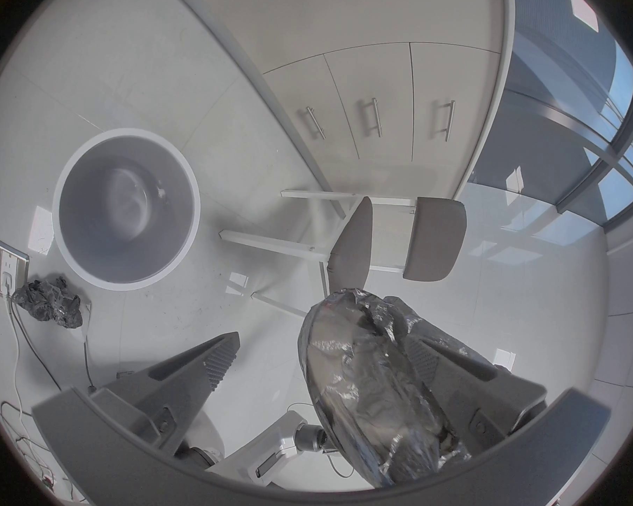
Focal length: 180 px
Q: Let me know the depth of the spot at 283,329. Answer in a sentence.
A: It's roughly 1074 mm from the lens.
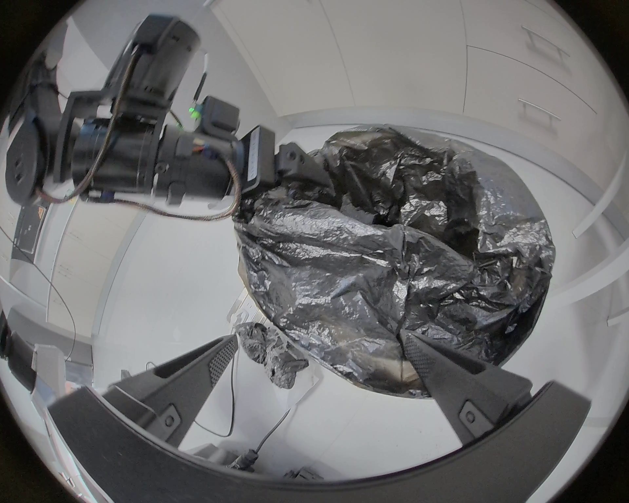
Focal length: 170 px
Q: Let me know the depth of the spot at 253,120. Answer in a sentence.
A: It's roughly 616 mm from the lens.
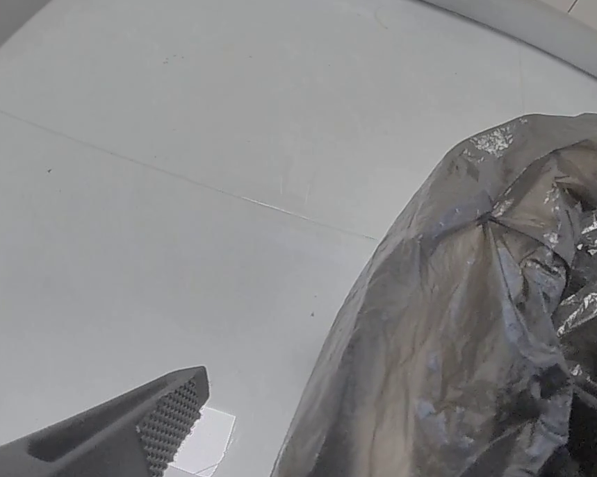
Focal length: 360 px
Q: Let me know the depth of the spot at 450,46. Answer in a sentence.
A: It's roughly 476 mm from the lens.
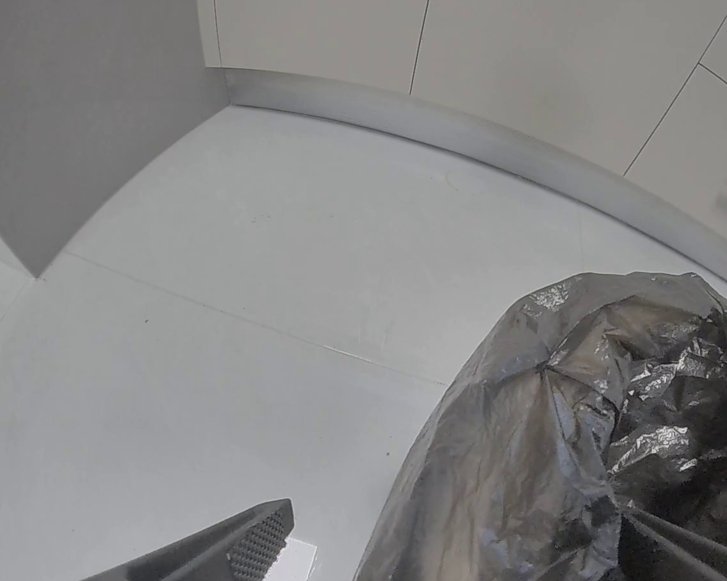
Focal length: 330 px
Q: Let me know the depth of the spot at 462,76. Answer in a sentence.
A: It's roughly 459 mm from the lens.
